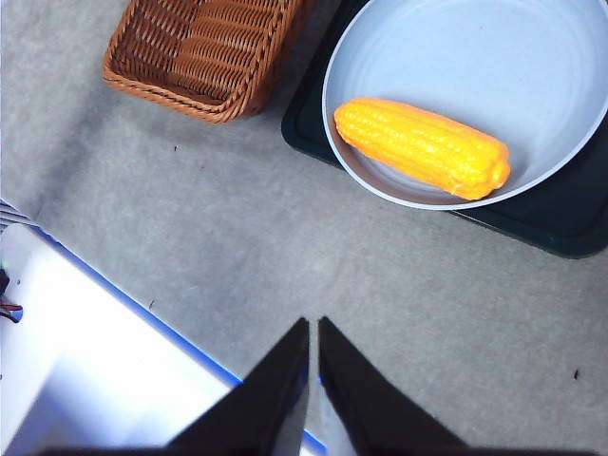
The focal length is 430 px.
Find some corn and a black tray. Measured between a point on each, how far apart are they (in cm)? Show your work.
Corn: pixel (425, 144), depth ≈ 28.3 cm
Black tray: pixel (560, 216), depth ≈ 28.0 cm
Difference in the image plane ≈ 9.9 cm
Depth difference = 28.3 - 28.0 = 0.3 cm
Total distance = √(difference in the image plane² + depth difference²) = √(9.9² + 0.3²) = 9.9 cm
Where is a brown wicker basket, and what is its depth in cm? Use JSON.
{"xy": [205, 59], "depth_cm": 44.2}
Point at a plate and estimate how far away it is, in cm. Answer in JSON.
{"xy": [514, 68], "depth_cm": 31.1}
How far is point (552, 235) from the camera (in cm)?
27.7
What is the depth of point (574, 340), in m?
0.264
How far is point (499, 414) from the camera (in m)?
0.271
